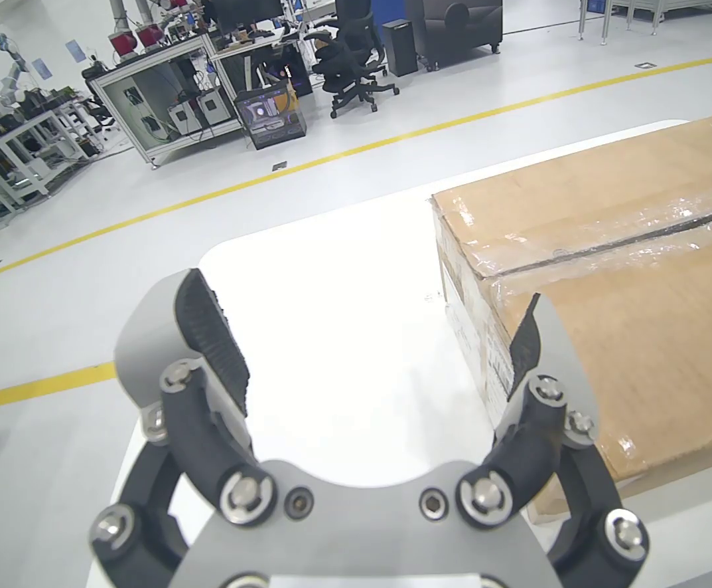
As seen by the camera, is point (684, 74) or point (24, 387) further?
point (684, 74)

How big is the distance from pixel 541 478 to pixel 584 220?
0.683ft

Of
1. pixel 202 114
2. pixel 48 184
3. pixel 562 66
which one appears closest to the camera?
pixel 562 66

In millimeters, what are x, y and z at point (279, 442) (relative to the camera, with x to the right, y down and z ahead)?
(-81, 158, 344)

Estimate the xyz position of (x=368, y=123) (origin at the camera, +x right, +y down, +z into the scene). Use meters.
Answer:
(0.105, -1.429, 2.598)

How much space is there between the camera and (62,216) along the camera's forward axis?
297.3cm

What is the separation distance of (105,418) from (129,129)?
9.718 feet

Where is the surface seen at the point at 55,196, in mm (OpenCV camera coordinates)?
(-3452, -1103, 3522)

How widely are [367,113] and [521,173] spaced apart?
2908 mm

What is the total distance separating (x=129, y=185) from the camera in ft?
10.004

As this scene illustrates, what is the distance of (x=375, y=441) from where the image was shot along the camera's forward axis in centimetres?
31.9

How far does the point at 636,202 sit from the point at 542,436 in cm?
23.0

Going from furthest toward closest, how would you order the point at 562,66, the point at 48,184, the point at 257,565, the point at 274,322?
the point at 48,184, the point at 562,66, the point at 274,322, the point at 257,565

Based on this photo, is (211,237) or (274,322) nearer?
(274,322)

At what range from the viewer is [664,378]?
0.135 meters

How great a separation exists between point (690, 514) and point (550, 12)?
224.17 inches

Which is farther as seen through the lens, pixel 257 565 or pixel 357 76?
pixel 357 76

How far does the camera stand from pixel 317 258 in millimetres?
533

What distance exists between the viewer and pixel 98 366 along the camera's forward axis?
1434 mm

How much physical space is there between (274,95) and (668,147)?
2.966 metres

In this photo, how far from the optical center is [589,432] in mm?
77

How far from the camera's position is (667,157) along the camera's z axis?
9.08 inches

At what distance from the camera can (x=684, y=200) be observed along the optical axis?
0.198 meters
